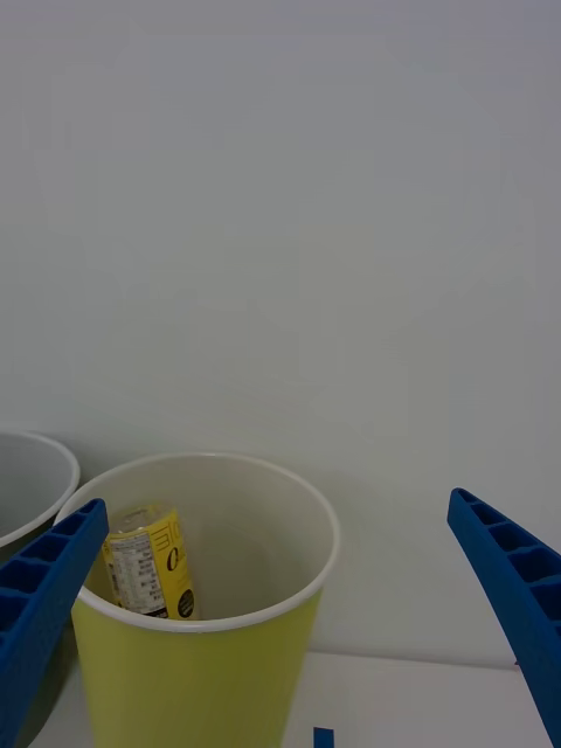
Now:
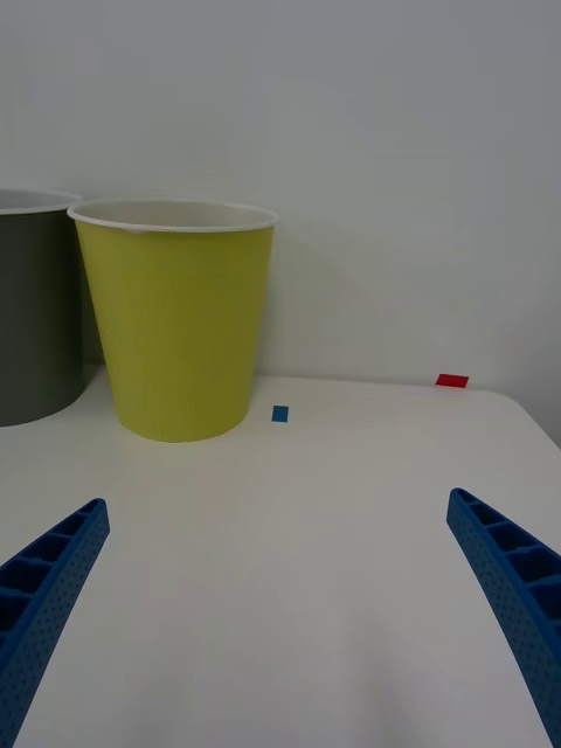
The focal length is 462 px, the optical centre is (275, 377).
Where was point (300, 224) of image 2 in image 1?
[352, 483]
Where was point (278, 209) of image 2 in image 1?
[326, 466]
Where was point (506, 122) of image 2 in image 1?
out of view
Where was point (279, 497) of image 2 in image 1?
out of view
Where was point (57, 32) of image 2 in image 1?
[68, 268]
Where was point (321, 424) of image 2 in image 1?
out of view
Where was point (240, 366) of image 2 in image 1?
[278, 719]
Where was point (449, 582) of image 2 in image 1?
out of view
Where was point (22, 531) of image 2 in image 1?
out of view
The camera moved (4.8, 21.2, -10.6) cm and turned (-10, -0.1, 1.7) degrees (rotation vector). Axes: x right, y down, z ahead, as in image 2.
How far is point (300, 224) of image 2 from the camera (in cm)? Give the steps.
In image 1: (352, 483)
Lens distortion: small
Corrected for the turn = (352, 483) rotated by (10, 0.1, -1.7) degrees = (353, 398)
Shift in y = 398 − 224 = 174 px
Pixels from centre = 398 − 377 = 21 px
Depth = (focal length × move down − pixels from centre × move ahead) / shift = (462 × 21.2 − 21 × (-10.6)) / 174 = (9794.4 − (-222.6)) / 174 = 10017 / 174 = 57.6 cm
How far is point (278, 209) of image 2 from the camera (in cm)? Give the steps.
In image 1: (326, 466)
Lens distortion: small
Corrected for the turn = (326, 466) rotated by (10, 0.1, -1.7) degrees = (327, 383)
Shift in y = 383 − 209 = 174 px
Pixels from centre = 383 − 377 = 6 px
Depth = (focal length × move down − pixels from centre × move ahead) / shift = (462 × 21.2 − 6 × (-10.6)) / 174 = (9794.4 − (-63.6)) / 174 = 9858 / 174 = 56.7 cm
